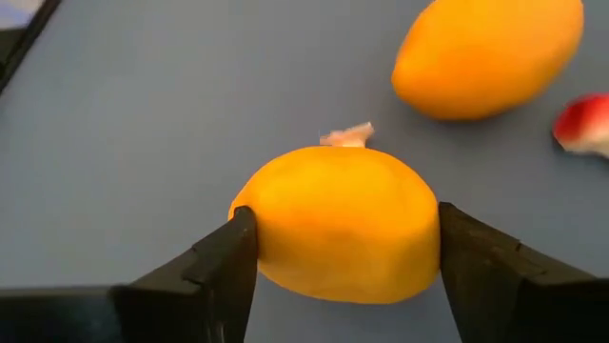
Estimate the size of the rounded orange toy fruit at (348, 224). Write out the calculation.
True size: about 6.3 cm
Opposite edges: (262, 273), (423, 182)
Size in pixels = sqrt((423 - 262)^2 + (273 - 182)^2) = 185 px
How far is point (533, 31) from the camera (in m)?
0.10
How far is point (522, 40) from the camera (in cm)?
10.5
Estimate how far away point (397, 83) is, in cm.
13.1
